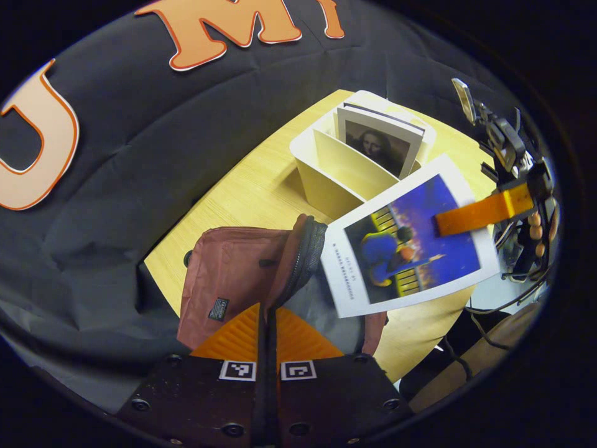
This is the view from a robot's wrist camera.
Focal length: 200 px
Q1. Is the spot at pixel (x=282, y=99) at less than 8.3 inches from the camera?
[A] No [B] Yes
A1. [A] No

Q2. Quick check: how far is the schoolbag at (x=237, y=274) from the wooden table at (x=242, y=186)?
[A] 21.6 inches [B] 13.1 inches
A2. [B] 13.1 inches

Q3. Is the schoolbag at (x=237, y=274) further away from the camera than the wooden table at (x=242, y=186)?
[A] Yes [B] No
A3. [B] No

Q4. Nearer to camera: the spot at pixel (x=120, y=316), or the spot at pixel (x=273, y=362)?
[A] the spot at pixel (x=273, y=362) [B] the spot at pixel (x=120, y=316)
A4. [A] the spot at pixel (x=273, y=362)

